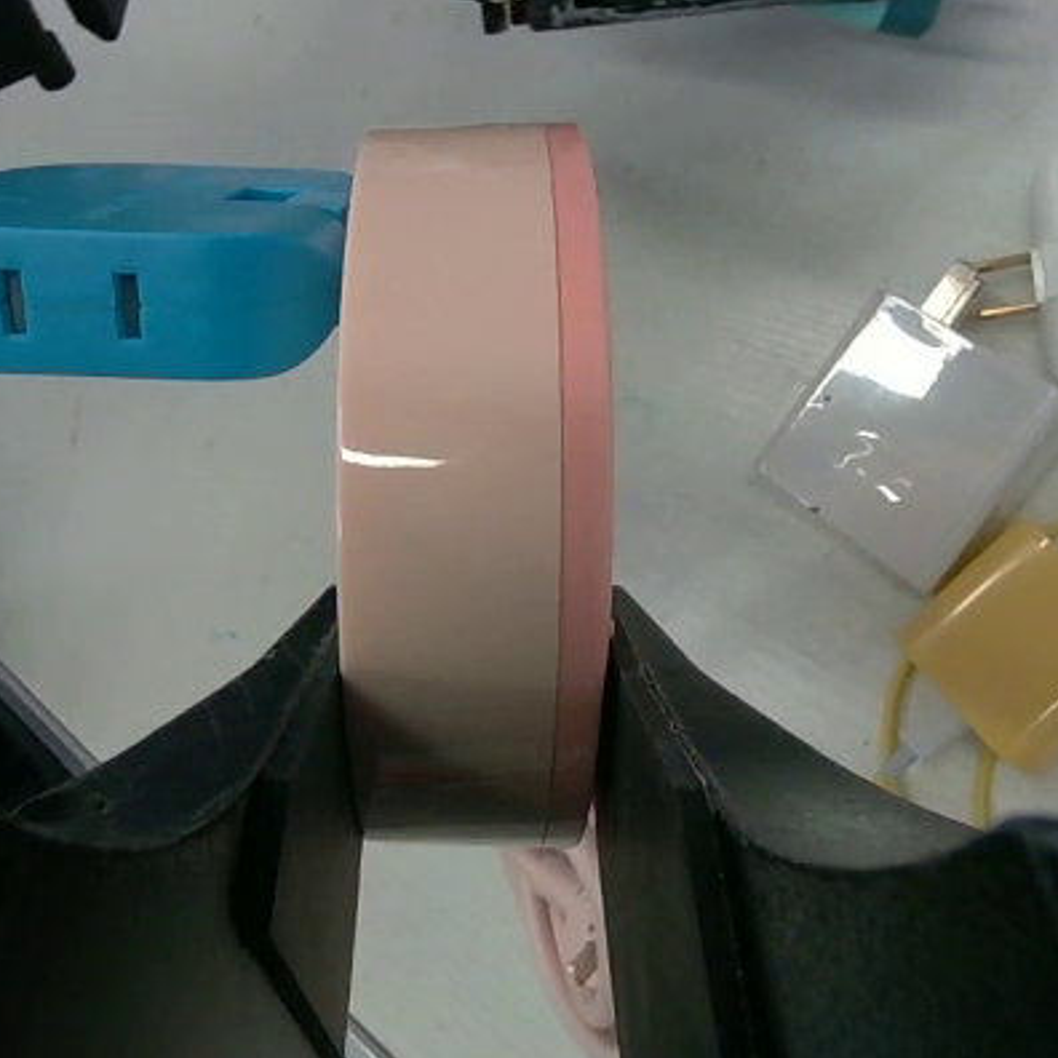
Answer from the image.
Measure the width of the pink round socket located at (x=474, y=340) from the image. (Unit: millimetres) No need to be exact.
27
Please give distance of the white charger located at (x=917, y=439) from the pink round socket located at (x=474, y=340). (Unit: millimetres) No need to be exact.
178
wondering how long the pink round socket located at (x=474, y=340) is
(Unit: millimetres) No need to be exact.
82
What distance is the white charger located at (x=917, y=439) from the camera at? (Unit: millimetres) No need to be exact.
250
